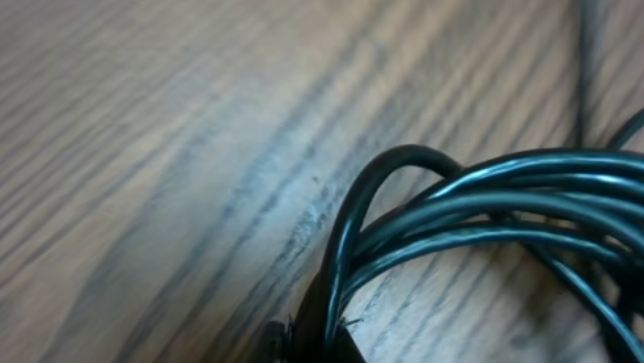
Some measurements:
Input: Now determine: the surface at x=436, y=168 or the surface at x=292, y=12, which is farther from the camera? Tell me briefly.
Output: The surface at x=292, y=12, it's more distant.
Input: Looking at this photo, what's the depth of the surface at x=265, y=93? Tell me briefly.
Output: The depth is 5.3 inches.
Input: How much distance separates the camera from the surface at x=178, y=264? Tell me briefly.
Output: Roughly 4.6 inches.
